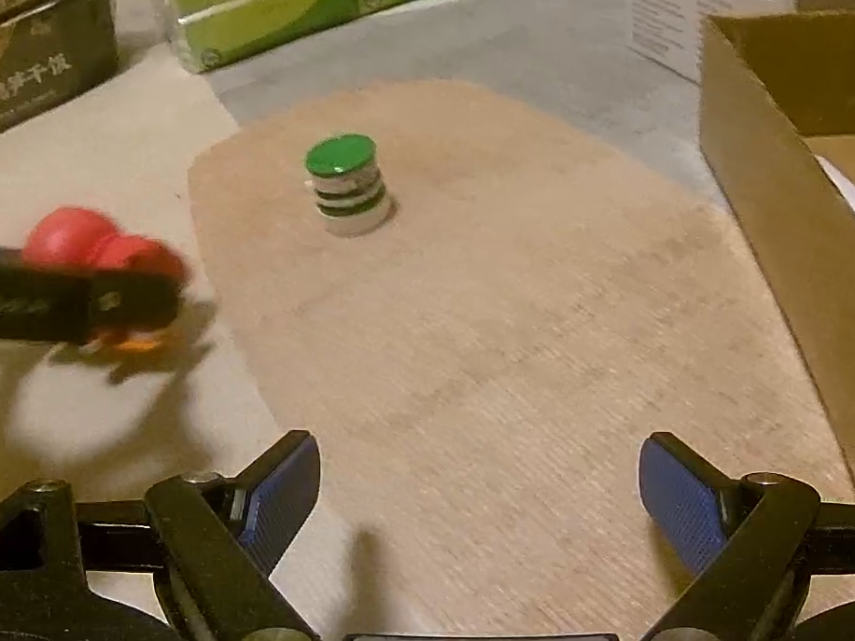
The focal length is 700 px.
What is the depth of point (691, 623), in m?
0.060
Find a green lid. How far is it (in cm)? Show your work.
Location: (339, 155)
Edge pixels: (305, 164), (376, 146)
Size in the image = √((376 − 305)² + (164 − 146)²) = 73 px
Physical size ≈ 3.0 cm
Depth = focal length × physical size / size in the image = 700 × 3.0 / 73 = 28.8 cm
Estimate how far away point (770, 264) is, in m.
0.232
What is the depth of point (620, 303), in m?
0.242
